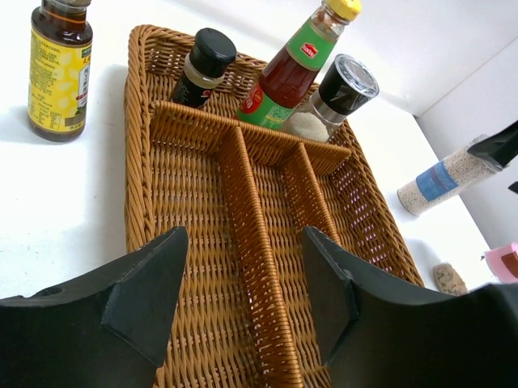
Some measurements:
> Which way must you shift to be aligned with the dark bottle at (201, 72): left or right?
left
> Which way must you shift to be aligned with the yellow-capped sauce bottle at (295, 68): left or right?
right
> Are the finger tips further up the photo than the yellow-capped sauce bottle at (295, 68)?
no
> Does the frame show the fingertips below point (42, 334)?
no
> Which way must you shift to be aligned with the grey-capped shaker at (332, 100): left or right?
right
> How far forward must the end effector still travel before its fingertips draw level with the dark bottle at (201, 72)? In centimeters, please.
20
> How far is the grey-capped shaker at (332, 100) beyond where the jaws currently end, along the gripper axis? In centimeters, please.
22
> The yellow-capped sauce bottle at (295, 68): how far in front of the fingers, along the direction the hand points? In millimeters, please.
204
